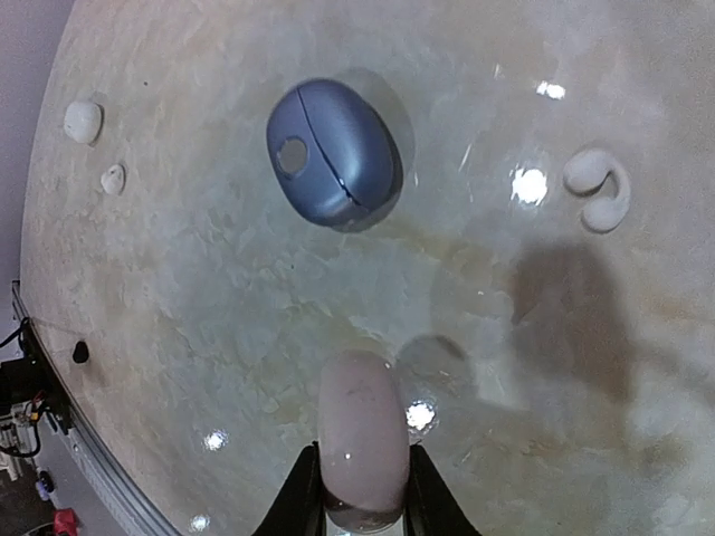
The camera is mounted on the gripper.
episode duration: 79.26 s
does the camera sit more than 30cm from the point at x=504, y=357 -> no
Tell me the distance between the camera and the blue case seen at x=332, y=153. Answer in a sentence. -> The blue case seen at x=332, y=153 appears at a camera distance of 13.4cm.
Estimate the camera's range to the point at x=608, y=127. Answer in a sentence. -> From the viewpoint of this photo, the point at x=608, y=127 is 11.2cm away.
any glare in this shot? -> yes, several bright light reflections
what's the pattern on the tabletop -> It has a mottled, marble-like pattern in beige and grey.
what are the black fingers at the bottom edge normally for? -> gripping and holding objects
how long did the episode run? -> 79.26 s
